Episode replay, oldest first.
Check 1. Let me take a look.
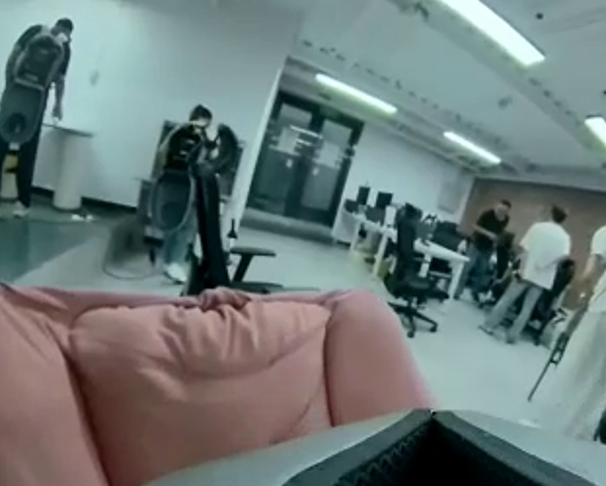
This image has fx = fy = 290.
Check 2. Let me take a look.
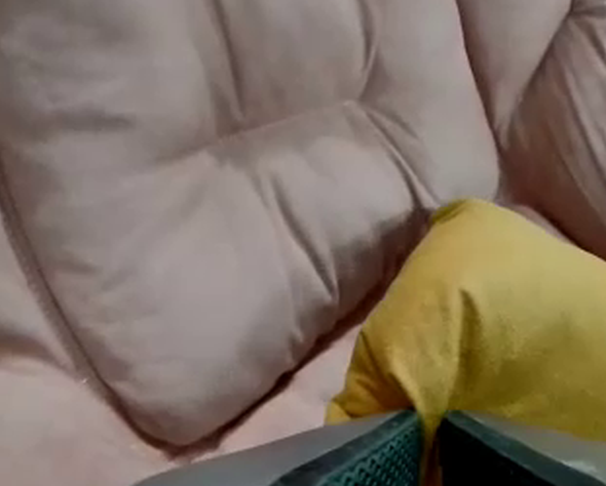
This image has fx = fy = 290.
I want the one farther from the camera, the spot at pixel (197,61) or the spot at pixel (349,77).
The spot at pixel (349,77) lies farther out.
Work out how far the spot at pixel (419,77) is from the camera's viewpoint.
I'd say 0.21 m.
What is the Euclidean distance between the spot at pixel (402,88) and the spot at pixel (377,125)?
Looks like 0.04 m.
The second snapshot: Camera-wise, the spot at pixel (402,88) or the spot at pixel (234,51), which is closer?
That would be the spot at pixel (234,51).
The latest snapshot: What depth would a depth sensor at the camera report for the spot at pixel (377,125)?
Approximately 0.21 m.
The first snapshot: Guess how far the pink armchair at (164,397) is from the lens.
Somewhere near 0.33 m.
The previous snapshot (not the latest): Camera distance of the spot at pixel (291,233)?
Its depth is about 4.70 m.
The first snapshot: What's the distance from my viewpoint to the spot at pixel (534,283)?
2.32 m.
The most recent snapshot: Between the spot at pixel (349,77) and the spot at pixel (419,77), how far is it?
Roughly 0.06 m in a straight line.
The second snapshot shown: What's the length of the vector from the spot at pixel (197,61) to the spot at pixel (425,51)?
My estimate is 0.17 m.
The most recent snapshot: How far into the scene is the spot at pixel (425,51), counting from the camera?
It's roughly 0.20 m from the lens.
